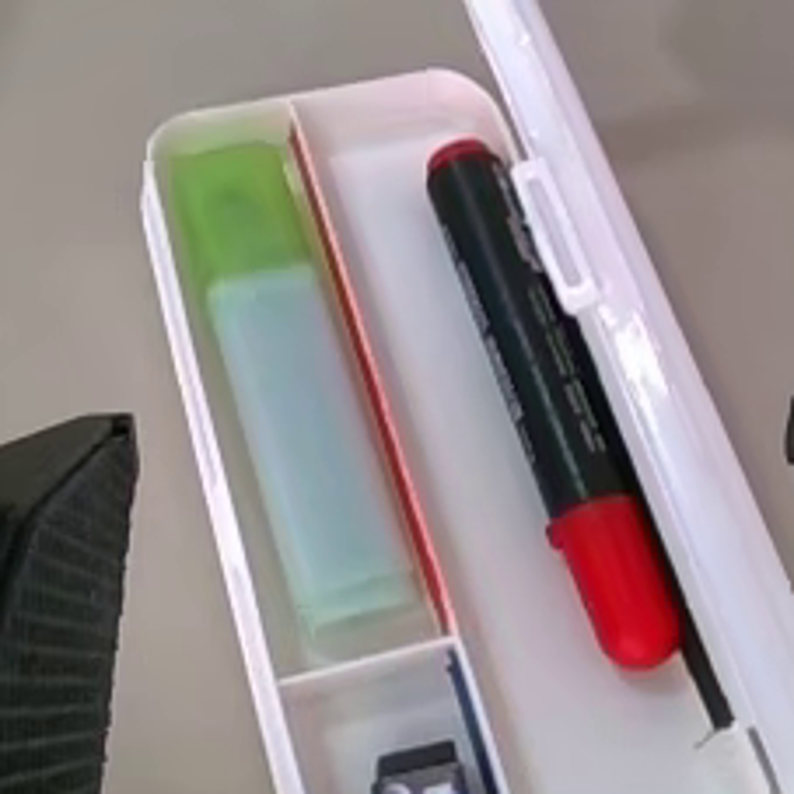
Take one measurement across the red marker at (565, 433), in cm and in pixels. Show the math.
Physical span ≈ 12.7 cm
Edge pixels: (461, 140), (647, 664)
Apparent span = √((647 - 461)² + (664 - 140)²) = 556 px
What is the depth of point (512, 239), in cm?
31.9
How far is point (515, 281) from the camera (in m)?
0.316
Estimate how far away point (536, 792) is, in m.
0.276
